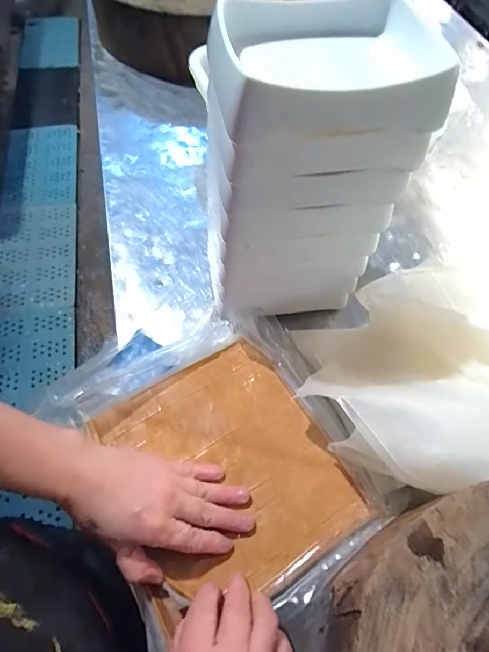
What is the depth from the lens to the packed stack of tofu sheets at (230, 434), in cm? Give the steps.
Edges: (174, 373), (286, 585)
Real size parallel to the image plane ≈ 23.0 cm
Apparent size = √((286 - 174)² + (585 - 373)²) = 240 px
Focal length ≈ 410 px
Distance = focal length · real size / apparent size = 410 · 23.0 / 240 = 39.3 cm
